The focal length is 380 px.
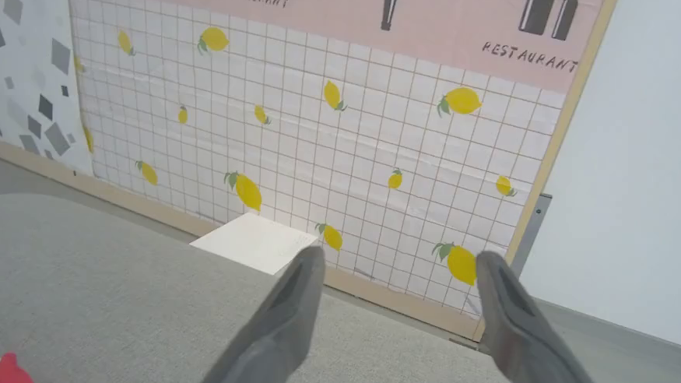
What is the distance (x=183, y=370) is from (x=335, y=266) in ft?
2.26

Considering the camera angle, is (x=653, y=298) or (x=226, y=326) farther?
(x=653, y=298)

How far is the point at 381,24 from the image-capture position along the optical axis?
2.586 feet

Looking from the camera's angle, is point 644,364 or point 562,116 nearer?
point 562,116

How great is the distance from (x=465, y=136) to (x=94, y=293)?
2.171 ft

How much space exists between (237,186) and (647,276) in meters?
1.07

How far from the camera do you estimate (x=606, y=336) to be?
0.93m

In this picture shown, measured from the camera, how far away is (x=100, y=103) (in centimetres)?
118.6

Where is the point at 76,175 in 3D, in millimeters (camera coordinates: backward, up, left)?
(-1346, 48, 849)

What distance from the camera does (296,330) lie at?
0.284 ft

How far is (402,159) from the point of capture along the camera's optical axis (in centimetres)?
84.8

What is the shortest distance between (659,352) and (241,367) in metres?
1.24

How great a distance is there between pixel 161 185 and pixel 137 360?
37.27 inches

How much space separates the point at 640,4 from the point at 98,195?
1.55 m

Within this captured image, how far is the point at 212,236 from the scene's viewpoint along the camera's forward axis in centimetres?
94.7

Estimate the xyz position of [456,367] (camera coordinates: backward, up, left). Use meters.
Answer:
(-0.373, -0.182, -0.120)

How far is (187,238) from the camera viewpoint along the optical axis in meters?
1.18

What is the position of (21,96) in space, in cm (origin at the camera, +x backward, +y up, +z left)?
(-133.7, 29.7, 100.6)

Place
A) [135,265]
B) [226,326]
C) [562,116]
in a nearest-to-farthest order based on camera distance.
[226,326]
[135,265]
[562,116]

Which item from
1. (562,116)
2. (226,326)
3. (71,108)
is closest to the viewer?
(226,326)

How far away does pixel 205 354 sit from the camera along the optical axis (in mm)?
343

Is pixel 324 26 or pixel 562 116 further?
pixel 324 26

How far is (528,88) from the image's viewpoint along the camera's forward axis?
2.307 ft
